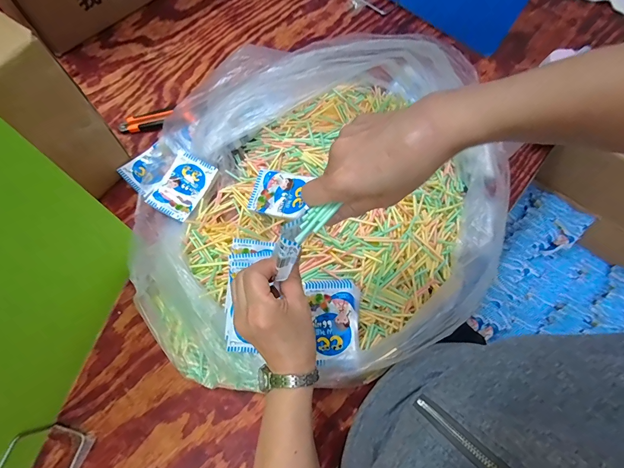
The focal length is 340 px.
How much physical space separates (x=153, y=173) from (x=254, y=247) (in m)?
0.244

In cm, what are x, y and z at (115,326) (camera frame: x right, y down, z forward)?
(-29.7, 14.0, 51.4)

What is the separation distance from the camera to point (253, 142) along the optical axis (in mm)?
617

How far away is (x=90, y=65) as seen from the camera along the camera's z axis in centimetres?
70.5

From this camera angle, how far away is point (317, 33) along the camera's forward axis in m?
0.755

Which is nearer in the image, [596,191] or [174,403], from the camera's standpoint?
[174,403]

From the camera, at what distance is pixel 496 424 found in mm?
214

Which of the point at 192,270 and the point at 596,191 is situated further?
the point at 596,191

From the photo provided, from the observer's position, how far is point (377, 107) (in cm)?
64.5

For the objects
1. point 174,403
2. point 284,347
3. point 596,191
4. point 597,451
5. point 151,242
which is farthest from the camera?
point 596,191

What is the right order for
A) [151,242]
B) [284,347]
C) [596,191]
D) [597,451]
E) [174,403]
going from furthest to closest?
[596,191], [151,242], [174,403], [284,347], [597,451]

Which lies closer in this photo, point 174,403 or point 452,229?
point 174,403

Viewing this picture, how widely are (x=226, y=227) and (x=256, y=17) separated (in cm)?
53.7

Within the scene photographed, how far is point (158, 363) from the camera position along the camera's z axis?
50.1 centimetres

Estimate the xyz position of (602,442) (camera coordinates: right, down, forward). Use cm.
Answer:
(15.4, 11.0, 18.0)

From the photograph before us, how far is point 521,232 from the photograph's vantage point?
0.831 m

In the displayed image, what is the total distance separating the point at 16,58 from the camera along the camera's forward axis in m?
0.370

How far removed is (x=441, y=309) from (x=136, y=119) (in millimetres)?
619

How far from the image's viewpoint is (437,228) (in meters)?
0.528

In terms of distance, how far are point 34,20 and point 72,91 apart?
35.5 centimetres

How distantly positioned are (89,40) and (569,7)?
1161mm

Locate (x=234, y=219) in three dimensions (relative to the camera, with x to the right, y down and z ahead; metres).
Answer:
(-0.130, -0.025, 0.574)

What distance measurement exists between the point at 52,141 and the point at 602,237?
1.142 meters
